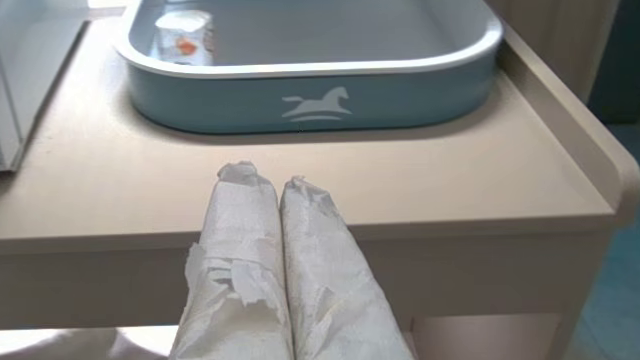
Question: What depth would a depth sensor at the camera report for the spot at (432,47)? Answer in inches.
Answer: 27.4 inches

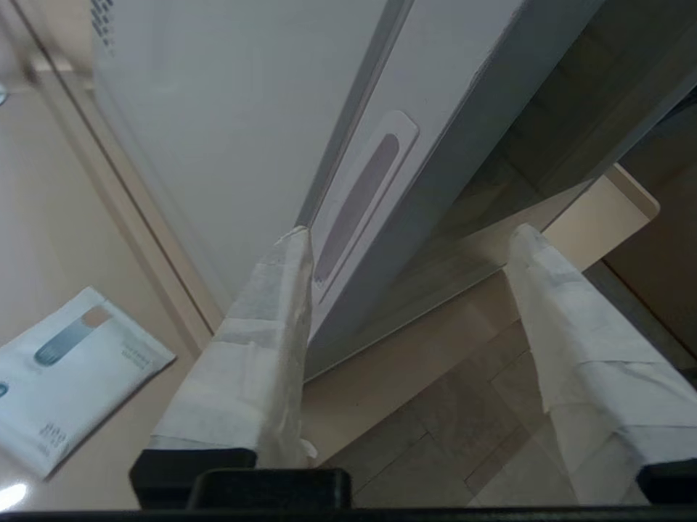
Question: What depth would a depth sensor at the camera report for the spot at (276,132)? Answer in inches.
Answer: 10.9 inches

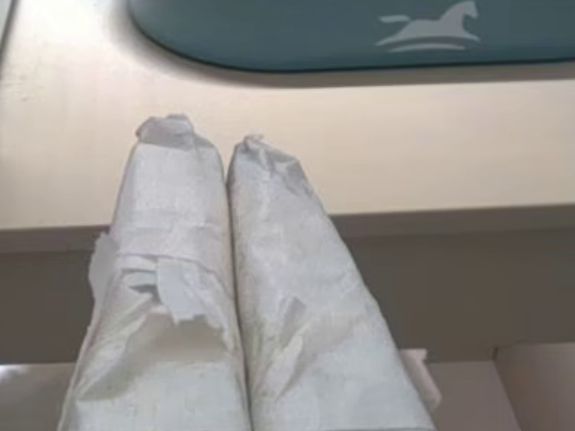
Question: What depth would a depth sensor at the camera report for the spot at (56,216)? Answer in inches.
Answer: 17.5 inches

